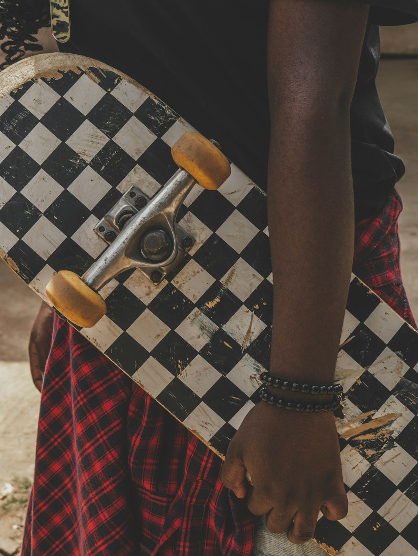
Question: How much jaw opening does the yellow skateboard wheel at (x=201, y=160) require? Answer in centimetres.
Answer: 3.1 cm

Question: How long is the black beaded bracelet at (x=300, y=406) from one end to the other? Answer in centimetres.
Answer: 6.1 cm

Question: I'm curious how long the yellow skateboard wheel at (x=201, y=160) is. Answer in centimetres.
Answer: 5.1 cm

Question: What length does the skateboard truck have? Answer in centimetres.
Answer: 19.4 cm

